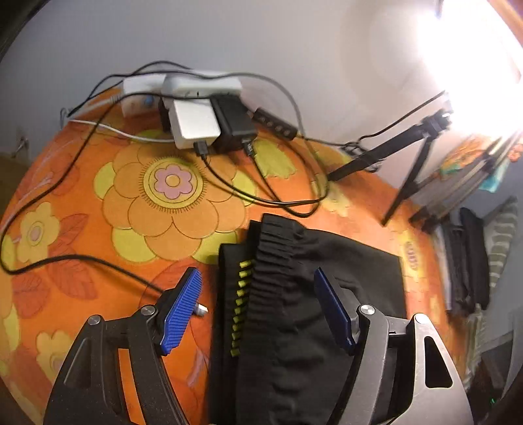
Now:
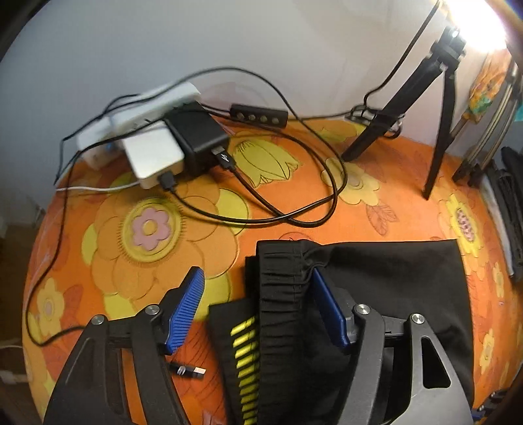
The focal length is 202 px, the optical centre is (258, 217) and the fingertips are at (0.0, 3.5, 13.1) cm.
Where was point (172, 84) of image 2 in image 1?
[224, 74]
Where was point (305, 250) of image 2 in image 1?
[296, 227]
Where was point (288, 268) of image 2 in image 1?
[283, 234]
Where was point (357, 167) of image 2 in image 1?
[337, 186]
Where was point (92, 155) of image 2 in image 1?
[131, 101]
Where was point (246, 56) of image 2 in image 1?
[285, 75]
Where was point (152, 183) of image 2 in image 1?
[186, 146]
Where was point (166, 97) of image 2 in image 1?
[218, 83]
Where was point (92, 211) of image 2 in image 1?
[111, 151]
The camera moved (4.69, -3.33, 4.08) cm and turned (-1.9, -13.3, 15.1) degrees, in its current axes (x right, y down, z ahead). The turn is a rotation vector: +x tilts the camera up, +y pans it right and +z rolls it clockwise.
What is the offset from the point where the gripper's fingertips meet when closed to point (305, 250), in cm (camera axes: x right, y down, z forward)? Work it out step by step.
Match in image 1: (296, 227)
Lens distortion: small
Without the rotation = (296, 227) rotated by (1.9, 13.3, -15.1) degrees = (348, 203)
Disparity in y = 203 - 250 = -47 px
Pixels from centre = 203 - 217 = -14 px
Depth = (focal length · move down - pixels from centre · move ahead) / disparity = (202 · (-3.33) - (-14) · 4.08) / (-47) = (-672.66 - (-57.12)) / (-47) = -615.54 / (-47) = 13.1 cm
Right of the camera = (x - centre x) · depth / focal length = (305 - 258) · 13.1 / 202 = 3.0 cm
Down from the camera = (y - centre y) · depth / focal length = (250 - 217) · 13.1 / 202 = 2.1 cm
Offset = (right, down, depth) - fingertips = (3.0, 2.1, 13.1) - (0.0, 3.5, 13.1) = (3.0, -1.4, 0.0) cm
Is that point where the fingertips would close? maybe
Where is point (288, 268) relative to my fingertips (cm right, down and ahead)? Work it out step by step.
Match in image 1: (283, 234)
Lens distortion: small
Without the rotation = (283, 234) rotated by (1.9, 13.3, -15.1) degrees = (335, 214)
Disparity in y = 214 - 268 = -54 px
Pixels from centre = 214 - 217 = -3 px
Depth = (focal length · move down - pixels from centre · move ahead) / disparity = (202 · (-3.33) - (-3) · 4.08) / (-54) = (-672.66 - (-12.24)) / (-54) = -660.42 / (-54) = 12.2 cm
Right of the camera = (x - centre x) · depth / focal length = (288 - 258) · 12.2 / 202 = 1.8 cm
Down from the camera = (y - centre y) · depth / focal length = (268 - 217) · 12.2 / 202 = 3.1 cm
Offset = (right, down, depth) - fingertips = (1.8, 3.1, 12.2) - (0.0, 3.5, 13.1) = (1.8, -0.4, -0.9) cm
Is that point where the fingertips would close? yes
